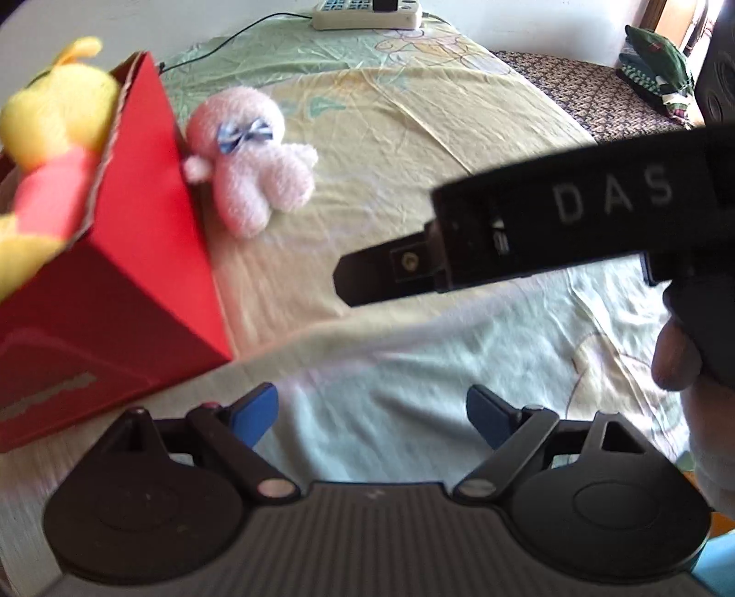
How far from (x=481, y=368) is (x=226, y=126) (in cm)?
23.0

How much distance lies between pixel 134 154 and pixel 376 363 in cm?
16.8

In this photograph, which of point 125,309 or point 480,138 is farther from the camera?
point 480,138

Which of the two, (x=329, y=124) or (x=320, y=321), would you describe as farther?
(x=329, y=124)

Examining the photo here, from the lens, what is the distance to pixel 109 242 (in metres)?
0.084

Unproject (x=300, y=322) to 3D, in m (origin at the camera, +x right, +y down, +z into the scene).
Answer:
(-0.047, 0.010, 0.201)

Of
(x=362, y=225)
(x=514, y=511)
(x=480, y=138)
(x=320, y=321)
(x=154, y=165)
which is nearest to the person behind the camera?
(x=514, y=511)

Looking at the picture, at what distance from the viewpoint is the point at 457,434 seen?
173mm

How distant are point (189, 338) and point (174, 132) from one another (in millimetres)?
166

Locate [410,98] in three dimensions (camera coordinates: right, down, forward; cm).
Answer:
(3.1, -21.2, 30.2)

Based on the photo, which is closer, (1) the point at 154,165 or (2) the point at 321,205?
(1) the point at 154,165

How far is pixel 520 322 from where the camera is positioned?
200mm

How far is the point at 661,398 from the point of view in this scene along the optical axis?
0.175m

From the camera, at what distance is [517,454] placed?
7.1 cm

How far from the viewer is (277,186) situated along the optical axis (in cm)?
20.8

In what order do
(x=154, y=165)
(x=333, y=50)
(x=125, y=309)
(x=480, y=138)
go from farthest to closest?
(x=333, y=50) → (x=480, y=138) → (x=154, y=165) → (x=125, y=309)

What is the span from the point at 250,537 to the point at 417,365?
15.2cm

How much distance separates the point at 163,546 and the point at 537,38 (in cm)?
107.4

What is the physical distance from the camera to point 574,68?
630mm

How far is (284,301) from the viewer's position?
206 millimetres

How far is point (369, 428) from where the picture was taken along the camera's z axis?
0.575 ft

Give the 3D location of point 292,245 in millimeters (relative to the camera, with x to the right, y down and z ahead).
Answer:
(-59, -40, 224)

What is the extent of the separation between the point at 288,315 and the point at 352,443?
8.4 centimetres
